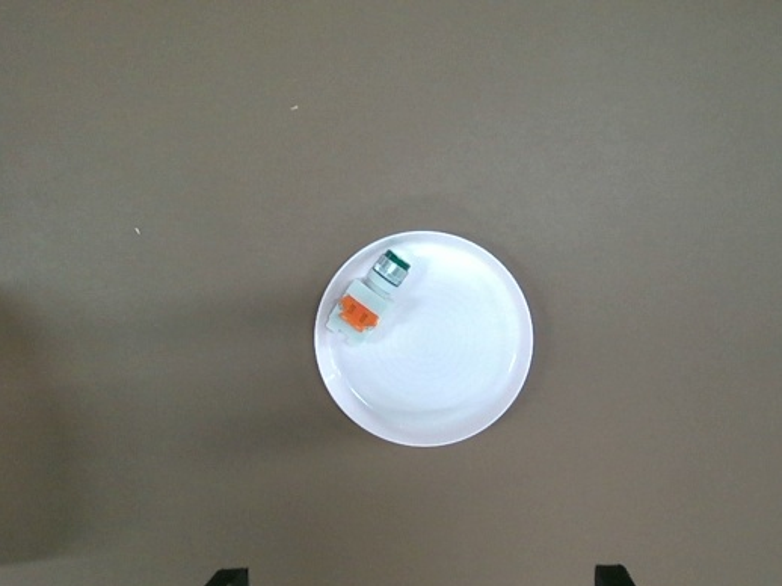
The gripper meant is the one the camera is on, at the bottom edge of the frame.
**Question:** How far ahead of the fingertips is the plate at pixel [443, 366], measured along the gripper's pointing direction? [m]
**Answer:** 0.355

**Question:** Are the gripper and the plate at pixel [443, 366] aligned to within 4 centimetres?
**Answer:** yes

